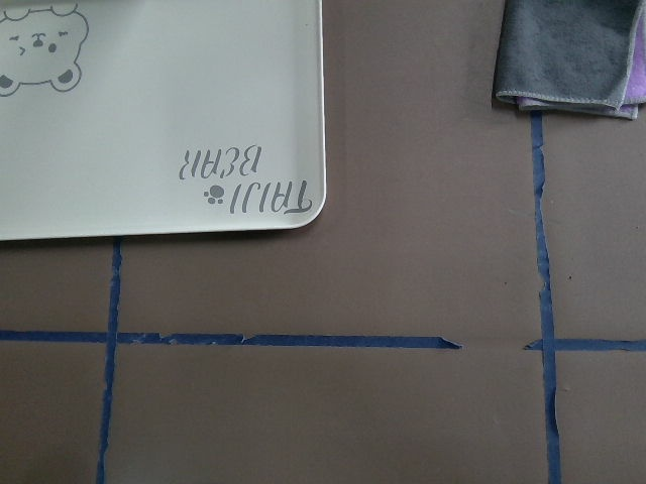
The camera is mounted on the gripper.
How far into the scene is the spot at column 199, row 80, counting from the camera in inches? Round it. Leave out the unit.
18

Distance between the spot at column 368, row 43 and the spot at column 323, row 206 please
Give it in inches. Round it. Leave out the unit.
7

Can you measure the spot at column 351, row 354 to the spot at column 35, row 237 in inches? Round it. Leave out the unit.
13

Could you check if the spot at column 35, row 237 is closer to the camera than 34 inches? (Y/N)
Y

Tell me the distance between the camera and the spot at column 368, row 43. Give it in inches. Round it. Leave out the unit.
18

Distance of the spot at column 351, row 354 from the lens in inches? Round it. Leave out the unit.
16

